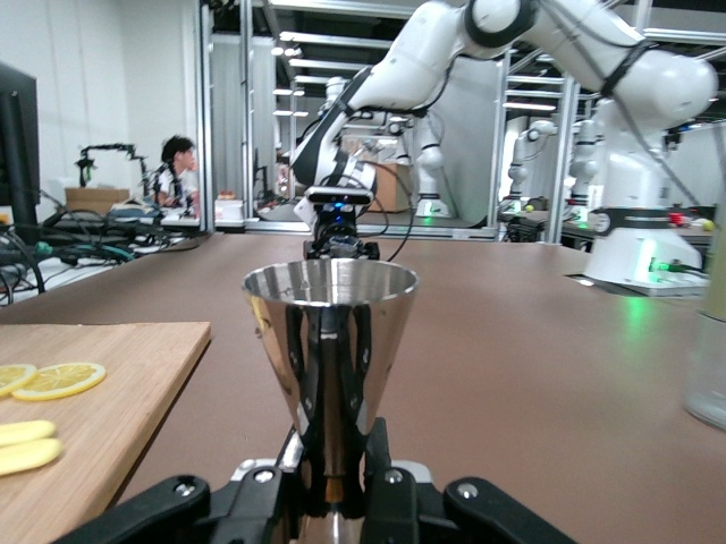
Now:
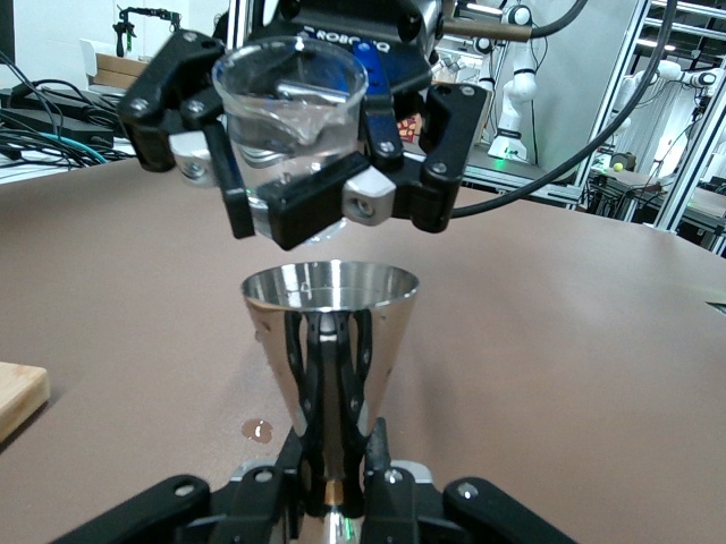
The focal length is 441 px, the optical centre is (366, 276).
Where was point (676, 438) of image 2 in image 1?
[519, 321]
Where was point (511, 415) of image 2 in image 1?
[433, 323]
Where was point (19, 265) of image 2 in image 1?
[144, 305]
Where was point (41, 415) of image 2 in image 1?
[212, 342]
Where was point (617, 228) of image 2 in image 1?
[518, 248]
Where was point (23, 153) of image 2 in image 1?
[79, 260]
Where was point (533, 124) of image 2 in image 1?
[448, 185]
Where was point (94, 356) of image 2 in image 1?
[217, 327]
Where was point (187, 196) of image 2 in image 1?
[206, 268]
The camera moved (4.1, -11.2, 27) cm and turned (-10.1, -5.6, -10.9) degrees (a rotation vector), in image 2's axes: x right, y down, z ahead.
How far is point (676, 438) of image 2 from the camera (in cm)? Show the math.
Same point in image 1: (519, 321)
Lens distortion: small
Without the rotation = (519, 321) rotated by (10.1, 5.6, 10.9) degrees = (563, 277)
Parallax in y = 277 - 438 = -161 px
Pixels from centre = 277 - 276 = 1 px
Depth = (focal length * move down - pixels from centre * move ahead) / parallax = (441 * (-11.2) - 1 * 27) / (-161) = (-4939.2 - 27) / (-161) = -4966.2 / (-161) = 30.8 cm
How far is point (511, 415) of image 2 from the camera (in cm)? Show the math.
Same point in image 1: (433, 323)
Lens distortion: small
Without the rotation = (433, 323) rotated by (10.1, 5.6, 10.9) degrees = (474, 262)
Parallax in y = 262 - 415 = -153 px
Pixels from centre = 262 - 276 = -14 px
Depth = (focal length * move down - pixels from centre * move ahead) / parallax = (441 * (-11.2) - (-14) * 27) / (-153) = (-4939.2 - (-378)) / (-153) = -4561.2 / (-153) = 29.8 cm
